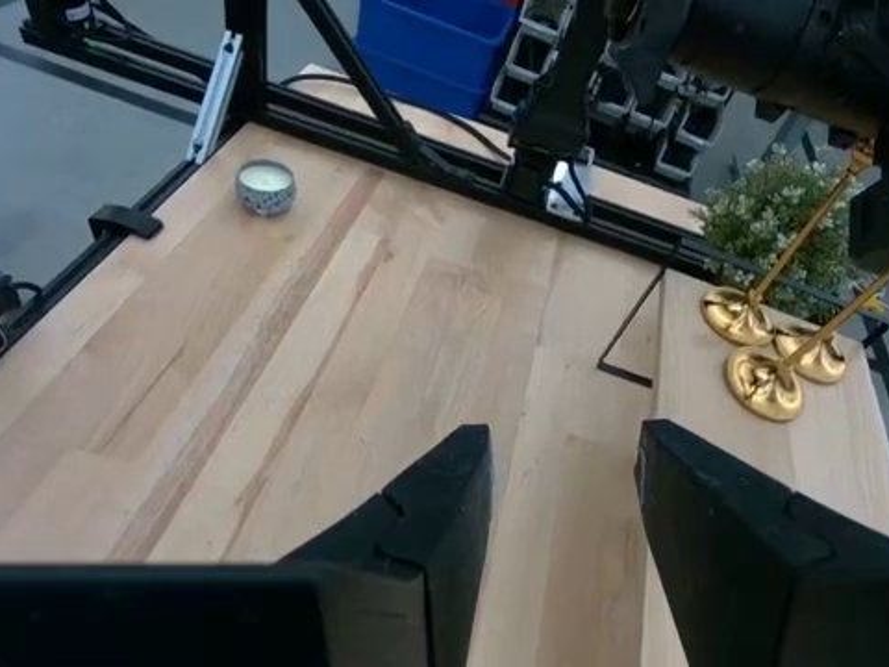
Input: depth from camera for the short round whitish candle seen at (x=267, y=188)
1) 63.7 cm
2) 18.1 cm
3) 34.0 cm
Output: 1
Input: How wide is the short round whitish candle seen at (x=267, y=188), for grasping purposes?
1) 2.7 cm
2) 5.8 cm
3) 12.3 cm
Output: 2
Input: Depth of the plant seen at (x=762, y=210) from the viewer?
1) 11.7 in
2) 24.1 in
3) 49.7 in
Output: 2
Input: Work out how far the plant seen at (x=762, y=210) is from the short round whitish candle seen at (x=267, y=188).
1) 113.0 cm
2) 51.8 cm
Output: 2
